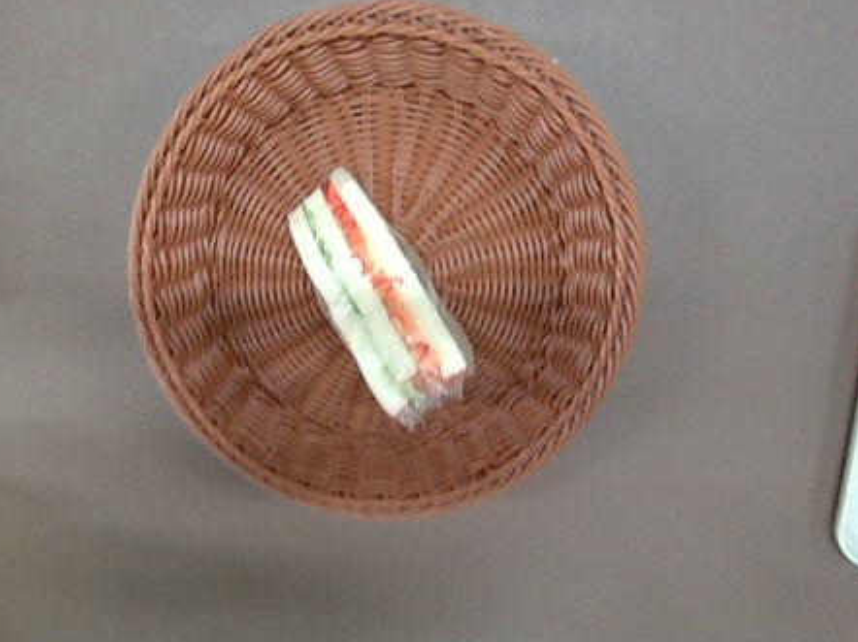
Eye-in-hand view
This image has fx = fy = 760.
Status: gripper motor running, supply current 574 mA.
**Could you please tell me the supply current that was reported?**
574 mA.

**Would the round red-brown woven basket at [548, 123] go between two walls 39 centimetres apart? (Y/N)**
Y

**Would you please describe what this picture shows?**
The picture shows a wrapped sandwich with red and green fillings lying in a round reddish-brown woven basket, with part of a pale object at the right edge.

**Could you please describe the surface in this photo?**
It is a plain, smooth, grey-brown surface.

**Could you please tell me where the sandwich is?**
In the round woven basket.

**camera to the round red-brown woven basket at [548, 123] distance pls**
40.6 centimetres

